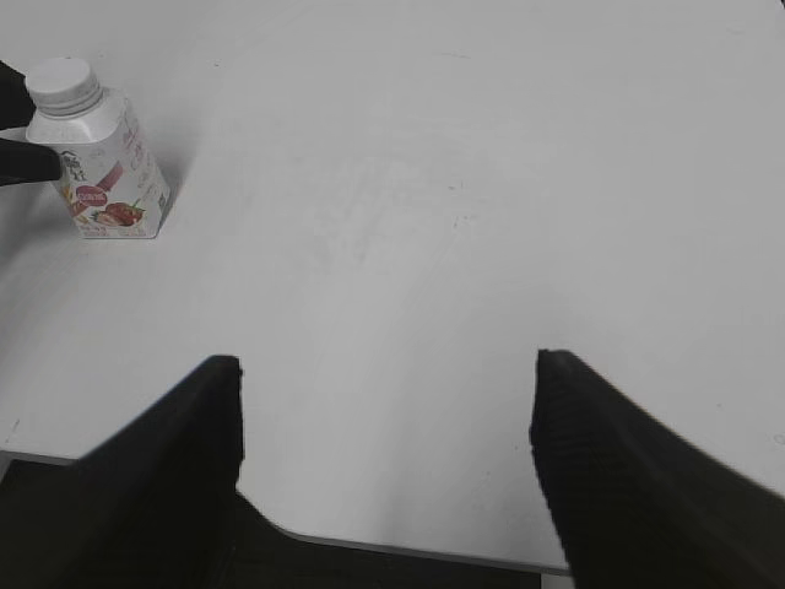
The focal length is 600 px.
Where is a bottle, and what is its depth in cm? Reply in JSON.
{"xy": [104, 166], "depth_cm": 39.0}
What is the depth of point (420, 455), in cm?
34.2
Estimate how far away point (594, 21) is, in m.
0.59
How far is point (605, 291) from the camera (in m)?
0.41
